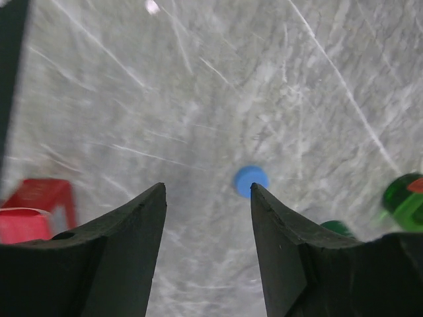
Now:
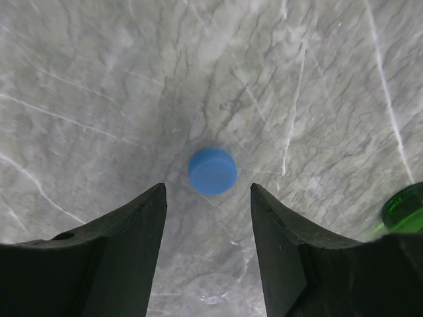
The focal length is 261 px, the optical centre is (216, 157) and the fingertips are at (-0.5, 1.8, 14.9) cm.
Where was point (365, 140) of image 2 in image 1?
[354, 148]
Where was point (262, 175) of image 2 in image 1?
[285, 181]
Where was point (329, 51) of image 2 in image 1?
[317, 95]
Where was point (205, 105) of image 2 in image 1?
[242, 138]
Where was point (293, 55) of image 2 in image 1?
[294, 101]
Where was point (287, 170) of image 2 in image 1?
[303, 176]
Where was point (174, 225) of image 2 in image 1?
[226, 225]
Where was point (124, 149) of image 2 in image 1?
[192, 173]
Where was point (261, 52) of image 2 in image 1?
[274, 102]
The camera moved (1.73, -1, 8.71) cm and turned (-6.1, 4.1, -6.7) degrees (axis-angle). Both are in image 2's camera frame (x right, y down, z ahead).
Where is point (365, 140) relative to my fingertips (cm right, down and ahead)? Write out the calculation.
Same point in image 1: (354, 148)
Lens distortion: small
Without the rotation = (354, 148) rotated by (6.1, -4.1, 6.7) degrees = (333, 136)
Shift in x = 333 − 365 = -32 px
Pixels from centre = 333 − 216 = 117 px
Depth = (focal length × move right − pixels from centre × move ahead) / shift = (261 × 1.73 − 117 × 8.71) / (-32) = (451.53 − 1019.07) / (-32) = -567.54 / (-32) = 17.7 cm
Right of the camera = (x − centre x) × depth / focal length = (365 − 216) × 17.7 / 261 = 10.1 cm
Down from the camera = (y − centre y) × depth / focal length = (140 − 157) × 17.7 / 261 = -1.2 cm
From the fingertips = (right, down, depth) − fingertips = (10.1, -1.2, 17.7) − (-0.5, 1.8, 14.9) = (10.6, -3.0, 2.8) cm
If I closed now, would that point be between the fingertips? no
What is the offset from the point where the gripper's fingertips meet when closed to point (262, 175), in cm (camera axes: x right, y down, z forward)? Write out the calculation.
Same point in image 1: (285, 181)
Lens distortion: small
Without the rotation = (285, 181) rotated by (6.1, -4.1, 6.7) degrees = (263, 160)
Shift in y = 160 − 175 = -15 px
Pixels from centre = 160 − 157 = 3 px
Depth = (focal length × move down − pixels from centre × move ahead) / shift = (261 × (-1) − 3 × 8.71) / (-15) = (-261 − 26.13) / (-15) = -287.13 / (-15) = 19.1 cm
Right of the camera = (x − centre x) × depth / focal length = (262 − 216) × 19.1 / 261 = 3.4 cm
Down from the camera = (y − centre y) × depth / focal length = (175 − 157) × 19.1 / 261 = 1.3 cm
From the fingertips = (right, down, depth) − fingertips = (3.4, 1.3, 19.1) − (-0.5, 1.8, 14.9) = (3.9, -0.5, 4.2) cm
If I closed now, would that point be between the fingertips? no
